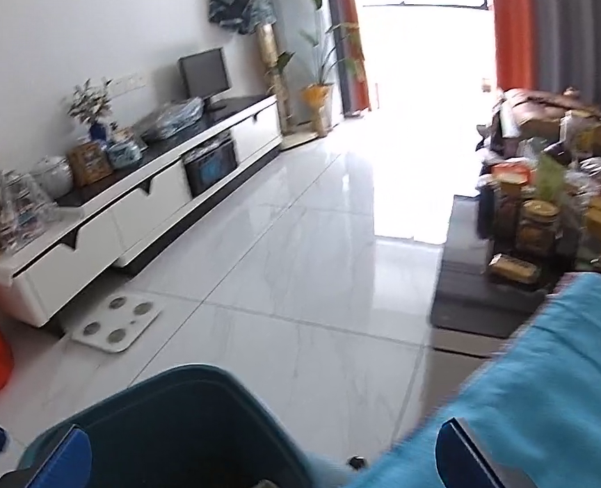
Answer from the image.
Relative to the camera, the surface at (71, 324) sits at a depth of 5.0 feet.
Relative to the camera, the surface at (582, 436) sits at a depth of 0.6 feet.
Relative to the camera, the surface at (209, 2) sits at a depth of 8.9 feet.
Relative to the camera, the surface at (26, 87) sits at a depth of 5.0 feet.
